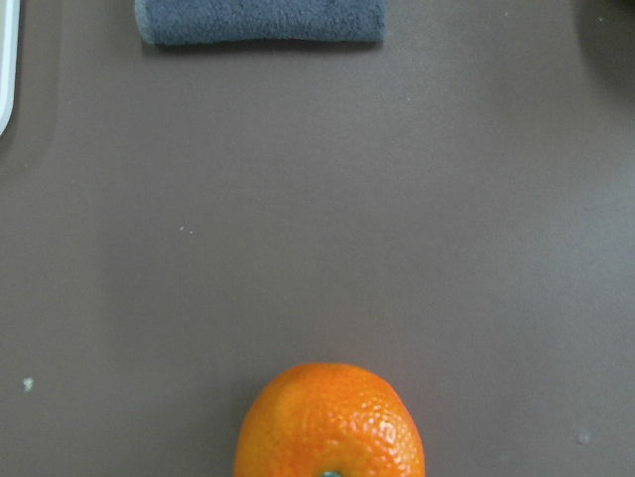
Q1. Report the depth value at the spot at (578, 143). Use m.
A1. 0.220 m

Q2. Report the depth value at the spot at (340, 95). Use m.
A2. 0.229 m

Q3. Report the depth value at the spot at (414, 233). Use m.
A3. 0.218 m

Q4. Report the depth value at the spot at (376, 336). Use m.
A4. 0.212 m

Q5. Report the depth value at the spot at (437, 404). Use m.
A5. 0.206 m

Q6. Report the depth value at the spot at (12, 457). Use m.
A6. 0.212 m

